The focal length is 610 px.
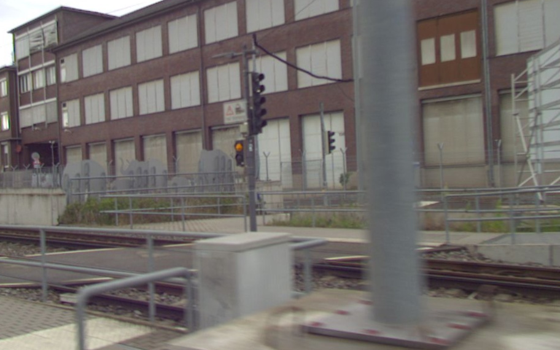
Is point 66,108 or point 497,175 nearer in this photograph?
point 497,175

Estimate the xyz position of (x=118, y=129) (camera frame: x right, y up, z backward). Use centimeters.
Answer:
(-1431, 392, -5278)

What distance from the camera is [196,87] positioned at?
1848 inches

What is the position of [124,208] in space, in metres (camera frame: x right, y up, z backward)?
(-4.90, -1.03, -18.86)

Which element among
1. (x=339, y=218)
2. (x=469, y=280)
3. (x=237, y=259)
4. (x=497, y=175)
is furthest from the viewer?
(x=497, y=175)

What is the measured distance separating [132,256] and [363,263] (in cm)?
417

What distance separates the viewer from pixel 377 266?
1035cm

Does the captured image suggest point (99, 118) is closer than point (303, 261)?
No

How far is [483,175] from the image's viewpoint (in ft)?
116

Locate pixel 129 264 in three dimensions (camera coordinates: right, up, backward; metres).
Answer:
(-2.60, -1.52, -10.32)

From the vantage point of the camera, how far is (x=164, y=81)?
1927 inches

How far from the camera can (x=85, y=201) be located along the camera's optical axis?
1906 cm

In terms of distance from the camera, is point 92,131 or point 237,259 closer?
point 237,259

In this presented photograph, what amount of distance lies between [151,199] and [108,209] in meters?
2.09

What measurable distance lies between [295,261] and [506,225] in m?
5.96

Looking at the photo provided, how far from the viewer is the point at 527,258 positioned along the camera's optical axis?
37.9 feet

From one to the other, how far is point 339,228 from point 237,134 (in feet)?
101

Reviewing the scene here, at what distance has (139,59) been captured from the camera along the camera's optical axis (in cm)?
5096

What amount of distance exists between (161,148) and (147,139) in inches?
78.2

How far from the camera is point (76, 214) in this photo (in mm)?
19211

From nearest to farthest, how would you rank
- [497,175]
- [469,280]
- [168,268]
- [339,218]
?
[469,280], [168,268], [339,218], [497,175]

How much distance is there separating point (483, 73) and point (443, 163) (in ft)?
16.7

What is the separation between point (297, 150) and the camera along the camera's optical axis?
4161 cm
